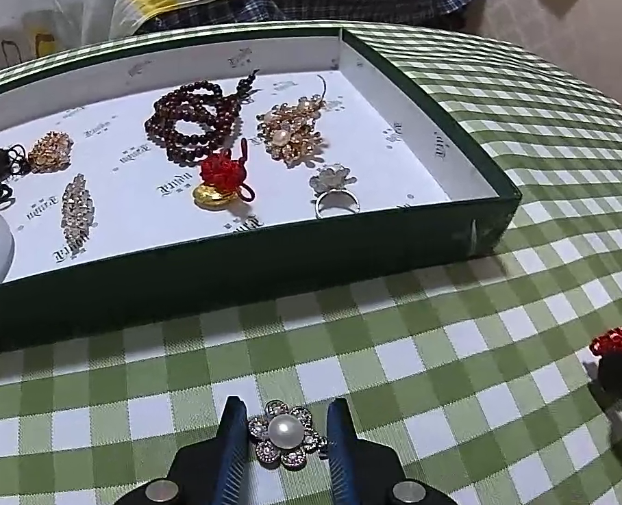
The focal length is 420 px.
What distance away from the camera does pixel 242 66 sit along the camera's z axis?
287 millimetres

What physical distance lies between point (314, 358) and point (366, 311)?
2.8 centimetres

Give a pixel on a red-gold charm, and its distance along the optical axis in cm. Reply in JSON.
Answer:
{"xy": [218, 178], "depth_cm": 18.4}

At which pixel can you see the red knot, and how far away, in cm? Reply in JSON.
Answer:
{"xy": [621, 339], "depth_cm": 13.2}

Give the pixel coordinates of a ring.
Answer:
(333, 196)

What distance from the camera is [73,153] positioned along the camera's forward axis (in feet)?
0.714

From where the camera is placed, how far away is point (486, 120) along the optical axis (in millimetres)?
281

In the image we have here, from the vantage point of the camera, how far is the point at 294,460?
113mm

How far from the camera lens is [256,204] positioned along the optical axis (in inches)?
7.49

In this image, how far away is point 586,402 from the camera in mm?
133

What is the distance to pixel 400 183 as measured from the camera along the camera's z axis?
0.689 ft

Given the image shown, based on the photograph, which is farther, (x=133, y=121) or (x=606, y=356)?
(x=133, y=121)

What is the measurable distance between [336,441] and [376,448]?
0.010 meters

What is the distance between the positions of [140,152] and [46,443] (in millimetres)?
161

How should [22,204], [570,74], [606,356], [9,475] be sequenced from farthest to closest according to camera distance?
[570,74] → [22,204] → [606,356] → [9,475]

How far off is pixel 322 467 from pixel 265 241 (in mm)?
72

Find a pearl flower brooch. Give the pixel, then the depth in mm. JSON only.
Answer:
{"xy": [285, 434], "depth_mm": 115}

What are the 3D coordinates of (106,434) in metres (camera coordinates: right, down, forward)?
(-0.065, 0.057, 0.114)

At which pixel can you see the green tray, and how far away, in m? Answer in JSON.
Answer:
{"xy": [473, 239], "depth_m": 0.166}

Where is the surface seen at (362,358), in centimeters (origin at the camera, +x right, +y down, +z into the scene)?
(1.8, 3.6, 14.2)

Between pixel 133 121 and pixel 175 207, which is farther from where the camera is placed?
pixel 133 121

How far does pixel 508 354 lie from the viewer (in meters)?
0.147
